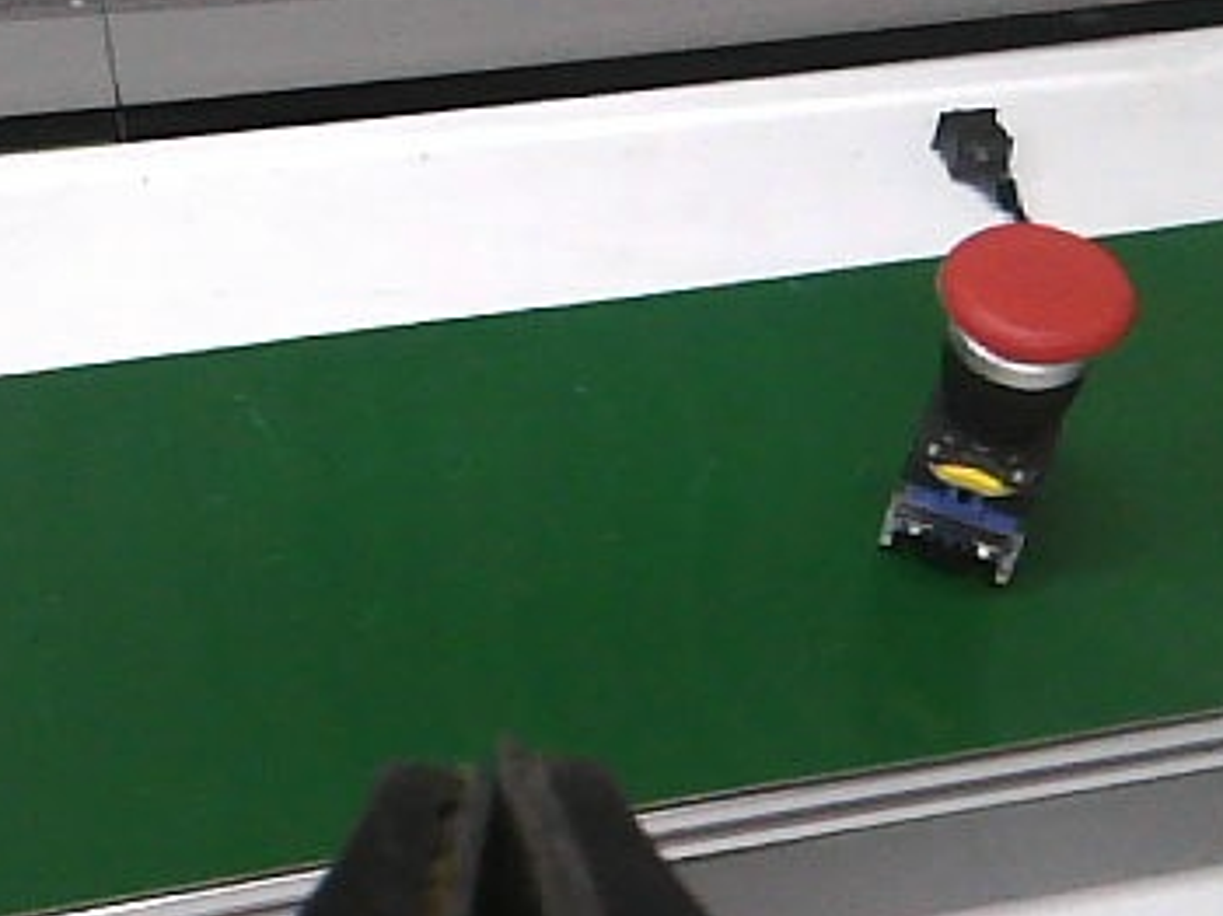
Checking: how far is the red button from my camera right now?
roughly 33.3 centimeters
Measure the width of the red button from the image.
roughly 3.6 centimeters
